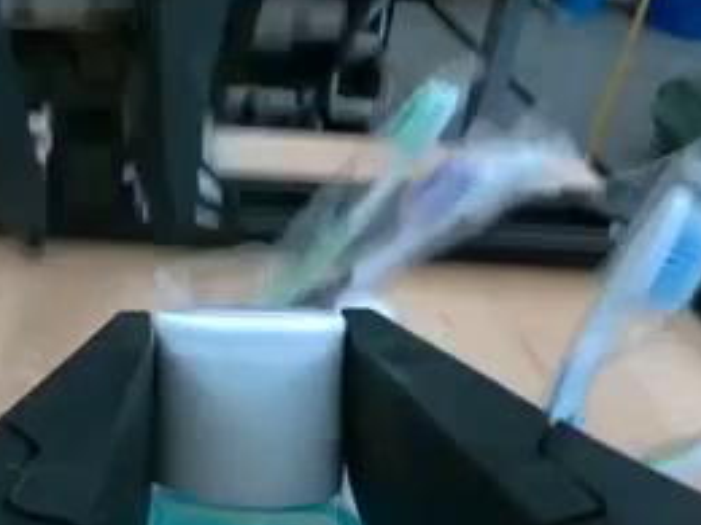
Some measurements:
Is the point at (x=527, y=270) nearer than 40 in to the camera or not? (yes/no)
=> yes
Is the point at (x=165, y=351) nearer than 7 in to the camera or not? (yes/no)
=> yes
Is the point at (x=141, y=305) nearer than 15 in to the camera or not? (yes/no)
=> no
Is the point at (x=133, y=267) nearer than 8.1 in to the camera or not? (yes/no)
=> no
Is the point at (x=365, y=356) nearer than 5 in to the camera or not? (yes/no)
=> yes
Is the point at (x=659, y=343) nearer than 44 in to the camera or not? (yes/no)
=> yes
